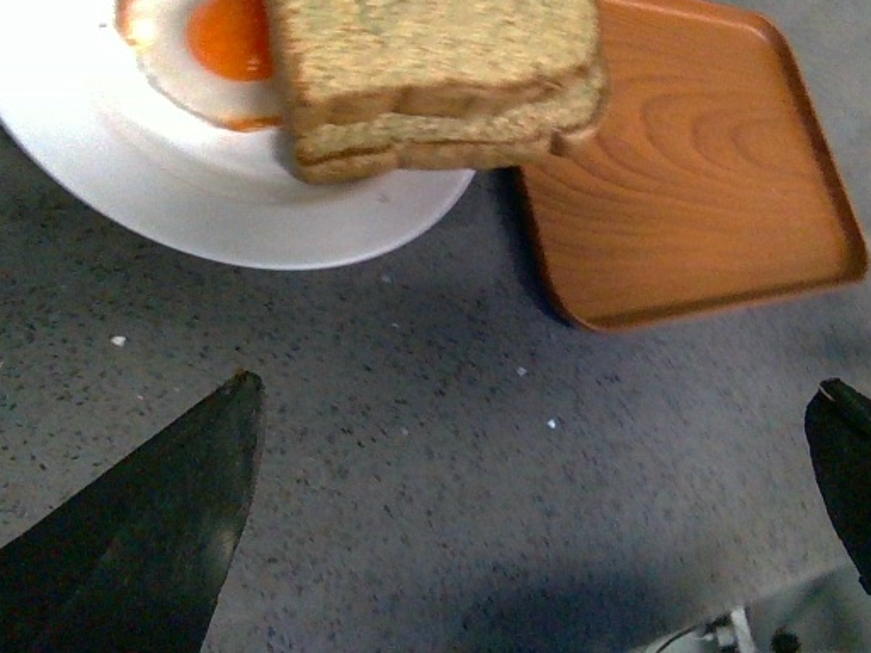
fingers to the fried egg how far Answer: 22.1 centimeters.
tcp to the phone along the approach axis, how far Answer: I don't see a phone.
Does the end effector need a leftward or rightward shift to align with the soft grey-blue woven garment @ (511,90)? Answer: This photo doesn't show any soft grey-blue woven garment.
